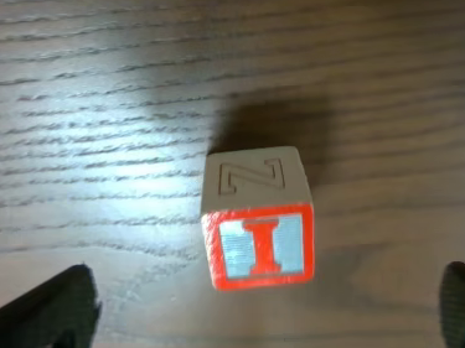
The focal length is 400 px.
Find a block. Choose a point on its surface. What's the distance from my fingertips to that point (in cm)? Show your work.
Where the fingertips would meet: at (260, 295), depth ~ 9.5 cm
Block: at (258, 219), depth ~ 10.7 cm
Forward = object depth - fingertip depth = 10.7 - 9.5 = 1.2 cm
Right of the fingertips ~ -0.1 cm
Down from the fingertips ~ -1.6 cm
Distance = sqrt(forward**2 + right**2 + down**2) = sqrt(1.2**2 + (-0.1)**2 + (-1.6)**2) = 2.0 cm
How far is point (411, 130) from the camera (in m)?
0.131
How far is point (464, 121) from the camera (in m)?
0.130
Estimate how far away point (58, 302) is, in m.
0.082
